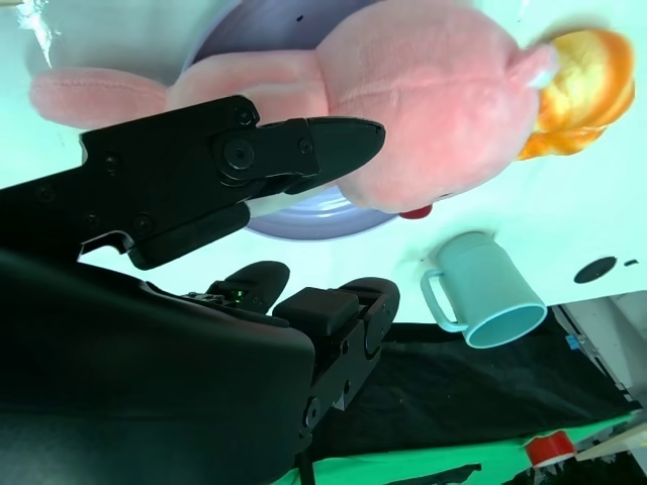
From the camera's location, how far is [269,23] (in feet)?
0.701

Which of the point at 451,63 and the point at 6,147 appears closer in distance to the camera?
the point at 451,63

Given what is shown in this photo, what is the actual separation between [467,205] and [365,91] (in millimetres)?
240

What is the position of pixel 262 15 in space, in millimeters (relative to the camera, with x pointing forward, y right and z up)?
(210, -34, 122)

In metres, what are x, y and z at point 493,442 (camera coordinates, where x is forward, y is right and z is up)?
(0.741, 0.314, -0.370)

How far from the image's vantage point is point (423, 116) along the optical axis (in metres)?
0.158

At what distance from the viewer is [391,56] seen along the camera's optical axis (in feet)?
0.521

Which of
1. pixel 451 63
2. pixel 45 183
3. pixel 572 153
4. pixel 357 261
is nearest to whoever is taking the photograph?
pixel 45 183

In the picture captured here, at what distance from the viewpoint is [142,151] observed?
0.249ft

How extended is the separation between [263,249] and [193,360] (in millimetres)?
287

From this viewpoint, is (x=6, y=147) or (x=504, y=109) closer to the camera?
(x=504, y=109)

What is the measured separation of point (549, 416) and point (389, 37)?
854 millimetres

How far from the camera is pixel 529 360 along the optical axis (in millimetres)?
819

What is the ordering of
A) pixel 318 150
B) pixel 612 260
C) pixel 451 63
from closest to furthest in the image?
pixel 318 150 → pixel 451 63 → pixel 612 260

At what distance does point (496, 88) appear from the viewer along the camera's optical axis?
15.8cm

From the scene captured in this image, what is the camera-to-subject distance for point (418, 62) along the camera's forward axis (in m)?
0.157

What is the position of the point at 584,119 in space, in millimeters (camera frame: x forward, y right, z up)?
(260, 170, 83)

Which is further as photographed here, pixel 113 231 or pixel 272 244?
pixel 272 244

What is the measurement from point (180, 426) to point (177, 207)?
4.1 centimetres

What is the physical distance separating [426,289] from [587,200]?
0.654ft

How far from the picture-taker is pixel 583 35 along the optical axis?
243 mm

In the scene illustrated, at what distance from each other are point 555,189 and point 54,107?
0.402 metres

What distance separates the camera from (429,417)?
73.7cm
